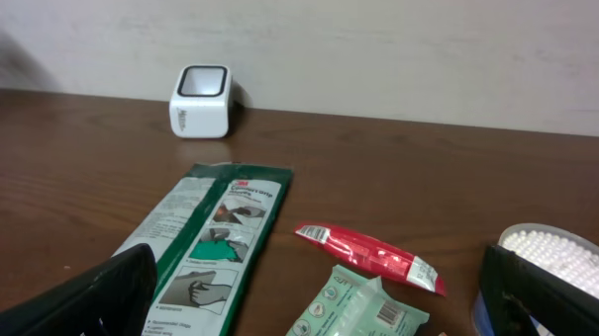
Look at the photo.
Which way and how far, horizontally and vertically, to line the fingers up with the pale green packet located at <352, 309>? No need to be exact.

3 cm right, 13 cm down

